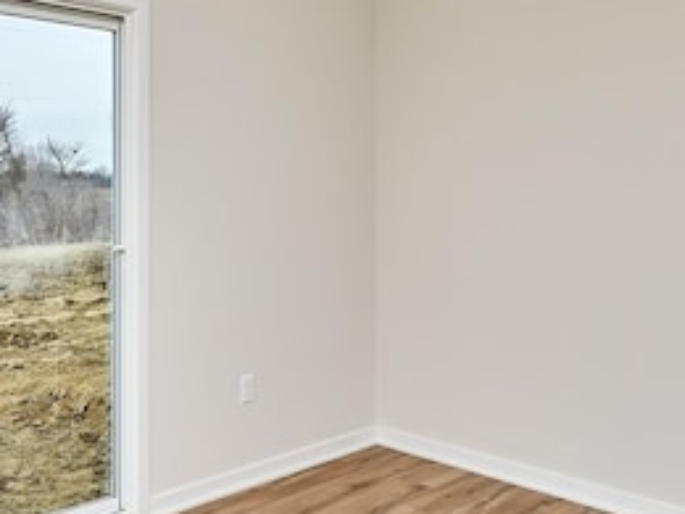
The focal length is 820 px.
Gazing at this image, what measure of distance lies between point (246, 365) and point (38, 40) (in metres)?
1.66

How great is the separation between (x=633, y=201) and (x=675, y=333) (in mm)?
527

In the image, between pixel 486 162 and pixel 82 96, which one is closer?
pixel 82 96

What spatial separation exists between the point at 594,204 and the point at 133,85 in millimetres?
1959

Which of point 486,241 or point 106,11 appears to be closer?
point 106,11

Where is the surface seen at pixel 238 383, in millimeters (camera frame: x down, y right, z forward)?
(548, -468, 3631)

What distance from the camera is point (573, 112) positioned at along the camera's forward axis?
3691 millimetres

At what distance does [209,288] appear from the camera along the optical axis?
3465 mm

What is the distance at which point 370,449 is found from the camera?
432 centimetres

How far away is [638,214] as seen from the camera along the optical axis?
11.7ft

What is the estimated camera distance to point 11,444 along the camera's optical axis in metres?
2.89

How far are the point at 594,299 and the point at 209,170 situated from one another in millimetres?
1678

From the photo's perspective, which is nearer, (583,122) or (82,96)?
(82,96)

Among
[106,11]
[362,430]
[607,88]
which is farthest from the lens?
[362,430]

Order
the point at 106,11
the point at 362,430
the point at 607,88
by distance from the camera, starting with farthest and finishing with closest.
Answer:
the point at 362,430
the point at 607,88
the point at 106,11

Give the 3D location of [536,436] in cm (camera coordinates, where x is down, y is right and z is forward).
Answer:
(77, 80, 391)

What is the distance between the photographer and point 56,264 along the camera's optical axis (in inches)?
117

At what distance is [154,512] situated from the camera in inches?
129

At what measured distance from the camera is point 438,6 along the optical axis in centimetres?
405

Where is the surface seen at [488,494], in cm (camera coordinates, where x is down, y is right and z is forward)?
(100, 59, 380)

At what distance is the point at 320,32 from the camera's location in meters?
3.94

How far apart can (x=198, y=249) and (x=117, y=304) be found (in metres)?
0.43

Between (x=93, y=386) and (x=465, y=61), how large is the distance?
7.40 feet
